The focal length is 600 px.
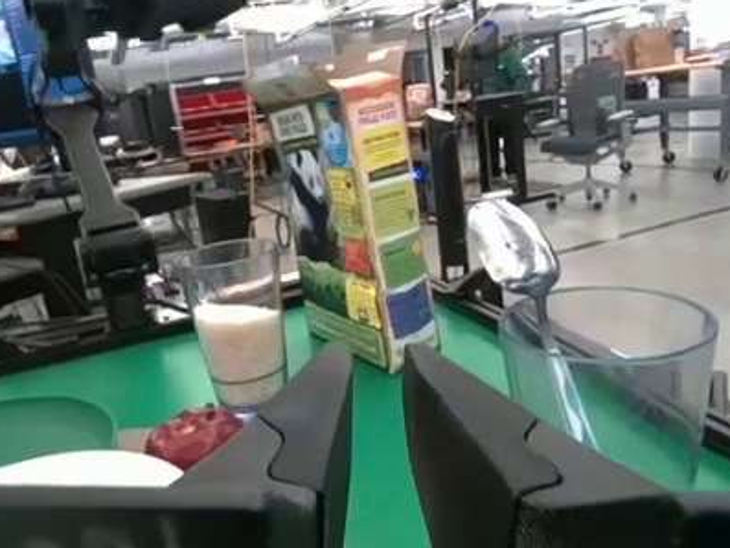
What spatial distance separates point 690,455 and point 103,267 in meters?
0.638

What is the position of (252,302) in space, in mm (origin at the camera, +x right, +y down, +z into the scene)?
(-94, 23, 493)

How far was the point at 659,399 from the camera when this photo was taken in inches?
9.34

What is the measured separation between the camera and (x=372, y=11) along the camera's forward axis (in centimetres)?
527.0

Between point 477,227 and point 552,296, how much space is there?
0.172 feet

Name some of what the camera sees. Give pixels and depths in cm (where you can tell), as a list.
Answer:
- clear glass (607, 383)
- metal spoon (515, 249): 31.6 cm

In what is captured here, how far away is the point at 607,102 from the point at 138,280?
5138mm

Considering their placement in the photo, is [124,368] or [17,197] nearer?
[124,368]

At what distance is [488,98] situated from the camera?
16.652 feet

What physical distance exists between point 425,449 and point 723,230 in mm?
4444

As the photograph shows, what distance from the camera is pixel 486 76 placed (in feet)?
16.905

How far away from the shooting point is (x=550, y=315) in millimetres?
309

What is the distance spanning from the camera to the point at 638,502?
42mm

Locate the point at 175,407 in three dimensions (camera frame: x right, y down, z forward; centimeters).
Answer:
(-18.4, 12.9, 56.9)

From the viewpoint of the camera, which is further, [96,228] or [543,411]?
[96,228]

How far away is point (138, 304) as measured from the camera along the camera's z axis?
2.453ft

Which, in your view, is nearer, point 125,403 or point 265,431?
point 265,431

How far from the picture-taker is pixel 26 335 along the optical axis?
780 mm
